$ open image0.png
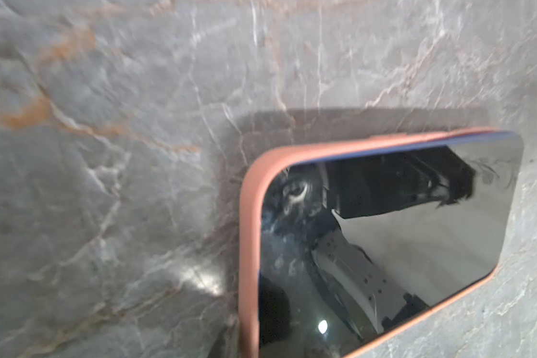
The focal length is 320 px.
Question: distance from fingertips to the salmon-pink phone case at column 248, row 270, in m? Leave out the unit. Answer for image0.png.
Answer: 0.021

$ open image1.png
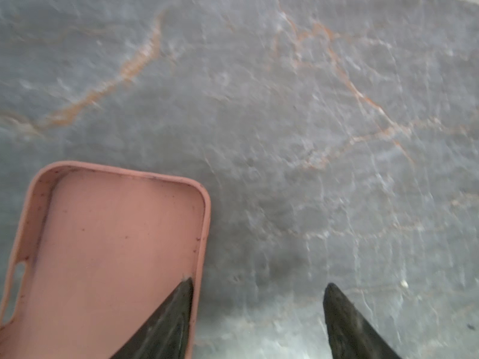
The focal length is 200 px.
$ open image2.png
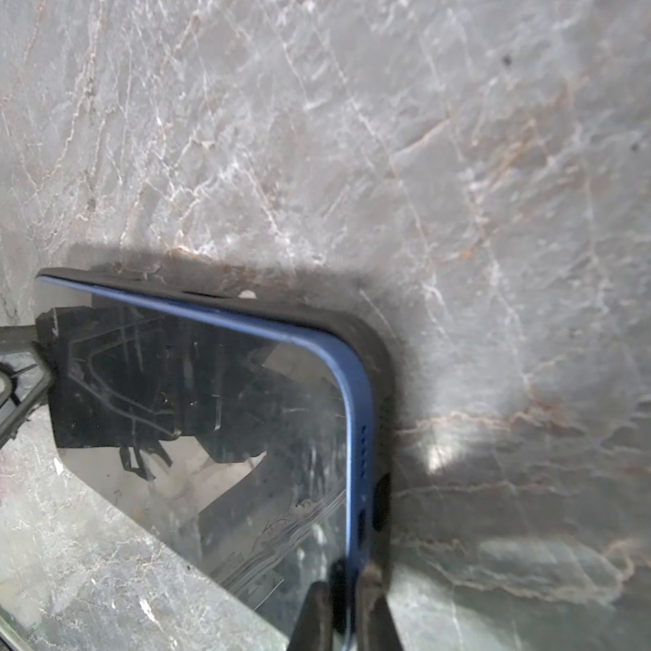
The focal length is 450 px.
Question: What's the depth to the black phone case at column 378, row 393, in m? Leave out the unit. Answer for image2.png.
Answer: 0.098

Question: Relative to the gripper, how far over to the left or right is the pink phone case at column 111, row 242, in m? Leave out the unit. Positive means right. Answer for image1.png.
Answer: -0.065

